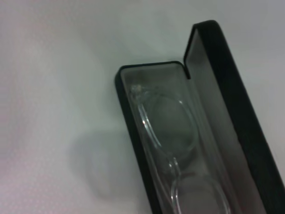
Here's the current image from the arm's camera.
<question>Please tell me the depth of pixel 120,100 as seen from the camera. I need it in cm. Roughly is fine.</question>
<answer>Around 22 centimeters.</answer>
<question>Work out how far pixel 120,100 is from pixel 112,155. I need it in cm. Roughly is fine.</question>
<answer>Around 4 centimeters.</answer>
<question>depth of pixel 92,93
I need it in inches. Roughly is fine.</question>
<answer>Around 9 inches.</answer>
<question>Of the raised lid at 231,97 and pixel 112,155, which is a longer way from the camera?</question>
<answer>Pixel 112,155.</answer>
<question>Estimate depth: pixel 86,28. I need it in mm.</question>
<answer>Around 234 millimeters.</answer>
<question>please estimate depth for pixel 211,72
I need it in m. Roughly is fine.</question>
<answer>Around 0.18 meters.</answer>
